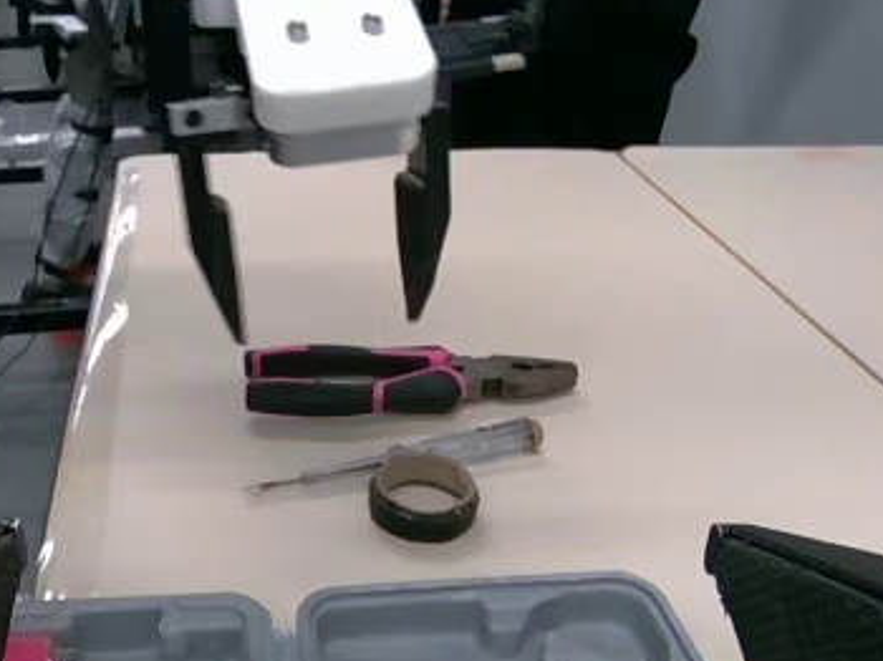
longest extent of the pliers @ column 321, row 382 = 5.8 inches
